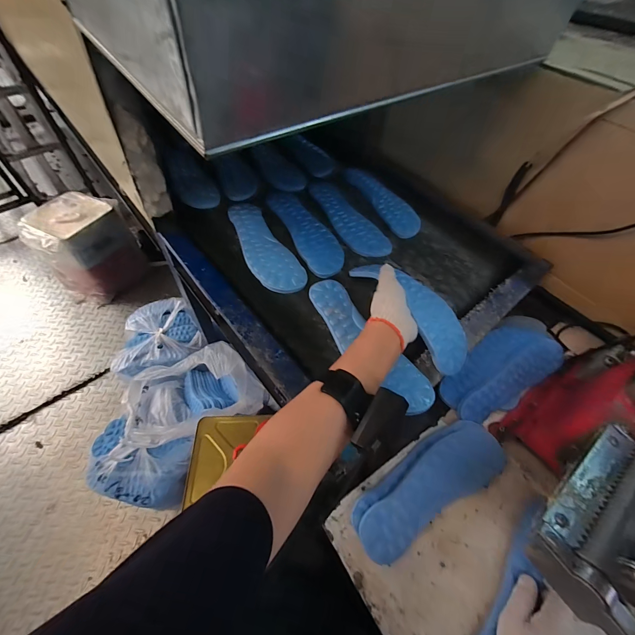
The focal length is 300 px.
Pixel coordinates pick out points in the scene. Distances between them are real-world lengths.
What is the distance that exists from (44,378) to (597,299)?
1.654m

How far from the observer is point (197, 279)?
0.535m

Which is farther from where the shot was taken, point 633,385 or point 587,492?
point 633,385

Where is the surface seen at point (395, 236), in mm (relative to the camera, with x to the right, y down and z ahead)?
(166, -173, 635)

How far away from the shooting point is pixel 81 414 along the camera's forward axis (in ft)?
3.414

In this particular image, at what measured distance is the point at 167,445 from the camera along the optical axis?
82.9 centimetres

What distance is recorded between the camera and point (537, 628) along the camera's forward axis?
0.354 meters

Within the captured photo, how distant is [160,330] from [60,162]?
1.464 meters

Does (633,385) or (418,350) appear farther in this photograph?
(418,350)

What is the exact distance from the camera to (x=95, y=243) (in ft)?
3.686

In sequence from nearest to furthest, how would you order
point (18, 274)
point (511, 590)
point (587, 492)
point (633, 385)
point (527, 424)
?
point (587, 492) < point (633, 385) < point (511, 590) < point (527, 424) < point (18, 274)

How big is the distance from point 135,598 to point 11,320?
1.481m

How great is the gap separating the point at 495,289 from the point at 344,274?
0.286m

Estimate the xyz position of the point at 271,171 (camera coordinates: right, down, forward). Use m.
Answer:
(-0.111, -0.349, 0.710)

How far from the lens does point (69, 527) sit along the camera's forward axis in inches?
34.29

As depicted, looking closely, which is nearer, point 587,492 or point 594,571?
point 594,571

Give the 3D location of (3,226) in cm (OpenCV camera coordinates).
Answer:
(-148.8, -43.4, 141.0)

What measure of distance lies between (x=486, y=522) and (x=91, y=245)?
1.399 metres

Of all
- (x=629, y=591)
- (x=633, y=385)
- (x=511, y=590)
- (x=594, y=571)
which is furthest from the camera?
(x=511, y=590)

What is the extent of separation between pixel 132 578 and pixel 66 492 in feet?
3.364

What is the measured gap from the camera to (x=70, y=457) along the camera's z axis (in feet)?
3.166

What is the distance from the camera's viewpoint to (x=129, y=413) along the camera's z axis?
83.3 cm

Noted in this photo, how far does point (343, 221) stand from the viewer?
639 mm
